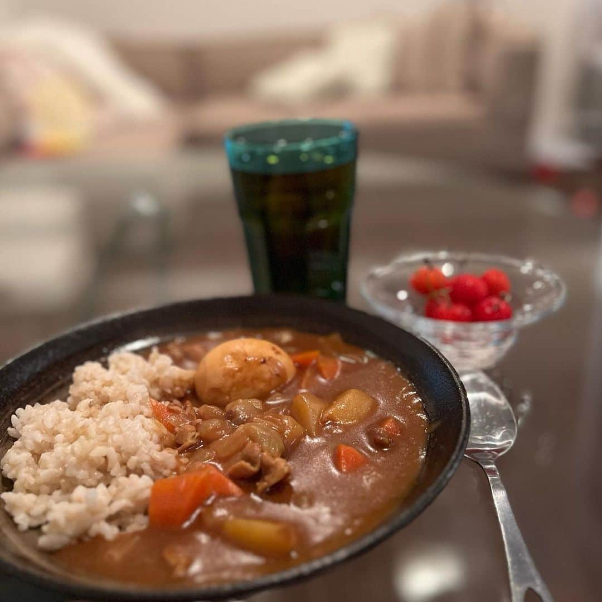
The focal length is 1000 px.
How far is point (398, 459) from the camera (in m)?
0.463
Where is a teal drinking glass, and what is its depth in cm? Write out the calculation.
Pixel: (295, 202)
Endpoints: (288, 121), (305, 292)
Size in the image = sqrt((305 - 288)^2 + (292 - 121)^2) = 172 px
Actual size ≈ 10.5 cm
Depth = focal length * actual size / size in the image = 1000 * 10.5 / 172 = 61.0 cm
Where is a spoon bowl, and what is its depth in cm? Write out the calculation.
Pixel: (488, 418)
Endpoints: (480, 372), (495, 459)
Size in the image = sqrt((495 - 480)^2 + (459 - 372)^2) = 88 px
Actual size ≈ 4.6 cm
Depth = focal length * actual size / size in the image = 1000 * 4.6 / 88 = 52.3 cm
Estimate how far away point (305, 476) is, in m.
0.460
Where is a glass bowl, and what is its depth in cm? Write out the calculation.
Pixel: (465, 336)
Endpoints: (363, 296), (557, 309)
Size in the image = sqrt((557 - 363)^2 + (309 - 296)^2) = 194 px
Actual size ≈ 11.5 cm
Depth = focal length * actual size / size in the image = 1000 * 11.5 / 194 = 59.3 cm
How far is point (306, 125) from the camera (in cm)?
63.3
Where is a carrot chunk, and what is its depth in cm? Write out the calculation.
Pixel: (186, 495)
Endpoints: (149, 512), (227, 477)
Size in the image = sqrt((227 - 149)^2 + (512 - 477)^2) = 85 px
Actual size ≈ 3.8 cm
Depth = focal length * actual size / size in the image = 1000 * 3.8 / 85 = 44.7 cm
